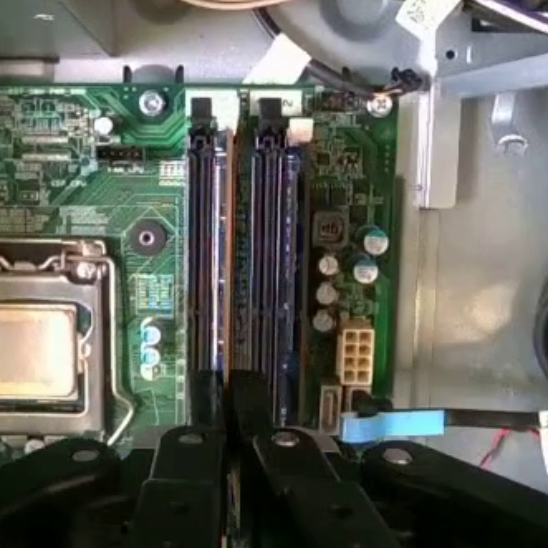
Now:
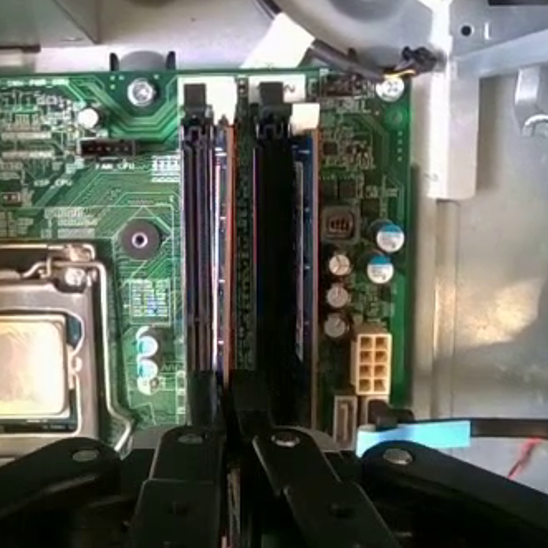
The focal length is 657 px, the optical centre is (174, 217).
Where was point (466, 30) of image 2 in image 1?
[450, 54]
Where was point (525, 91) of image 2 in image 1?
[501, 113]
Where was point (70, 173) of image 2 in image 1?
[84, 174]
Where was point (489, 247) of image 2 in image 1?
[467, 253]
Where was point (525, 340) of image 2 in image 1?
[498, 339]
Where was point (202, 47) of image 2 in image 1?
[208, 61]
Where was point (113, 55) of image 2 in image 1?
[126, 67]
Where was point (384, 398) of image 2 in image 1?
[367, 388]
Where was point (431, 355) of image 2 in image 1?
[411, 350]
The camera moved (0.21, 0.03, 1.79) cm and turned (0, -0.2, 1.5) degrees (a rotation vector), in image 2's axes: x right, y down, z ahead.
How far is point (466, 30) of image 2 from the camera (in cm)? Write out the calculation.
In image 1: (450, 54)
Lens distortion: small
With the camera's turn undone = (450, 54) rotated by (0, 0.2, -1.5) degrees = (448, 47)
Disparity in x = 448 - 466 = -18 px
Pixels from centre = 448 - 174 = 274 px
Depth = (focal length * move right - pixels from centre * move ahead) / disparity = (657 * 0.21 - 274 * 1.79) / (-18) = (137.97 - 490.46) / (-18) = -352.49 / (-18) = 19.6 cm
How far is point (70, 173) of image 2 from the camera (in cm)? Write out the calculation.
In image 1: (84, 174)
Lens distortion: small
With the camera's turn undone = (84, 174) rotated by (0, 0.2, -1.5) degrees = (85, 176)
Disparity in x = 85 - 70 = 15 px
Pixels from centre = 85 - 174 = -89 px
Depth = (focal length * move right - pixels from centre * move ahead) / disparity = (657 * 0.21 - (-89) * 1.79) / 15 = (137.97 - (-159.31)) / 15 = 297.28 / 15 = 19.8 cm
